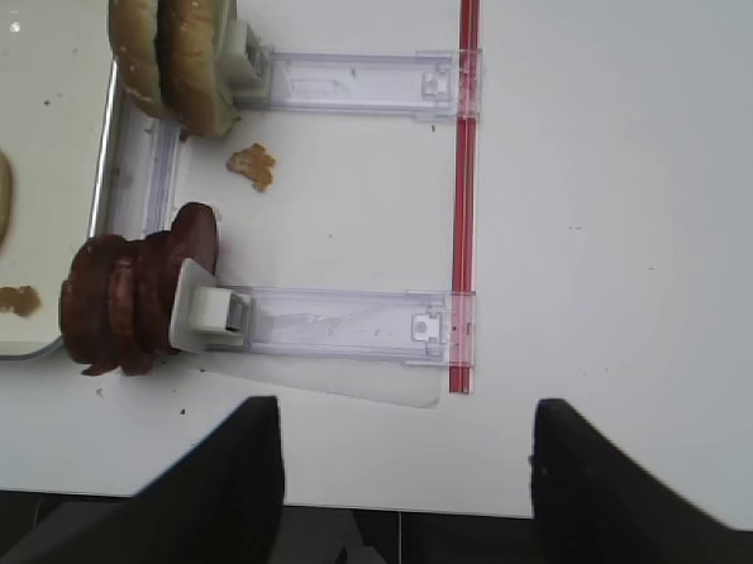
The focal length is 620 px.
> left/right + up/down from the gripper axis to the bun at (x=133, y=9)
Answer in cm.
left by 10.9 centimeters and up by 8.2 centimeters
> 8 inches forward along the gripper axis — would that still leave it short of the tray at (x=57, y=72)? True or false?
true
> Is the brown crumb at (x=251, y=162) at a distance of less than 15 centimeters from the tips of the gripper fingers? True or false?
false
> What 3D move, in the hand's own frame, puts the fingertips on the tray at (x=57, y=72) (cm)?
left by 19.4 centimeters, up by 5.2 centimeters and forward by 26.7 centimeters
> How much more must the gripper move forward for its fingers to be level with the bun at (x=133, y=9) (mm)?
~174 millimeters
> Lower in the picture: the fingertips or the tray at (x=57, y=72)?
the fingertips
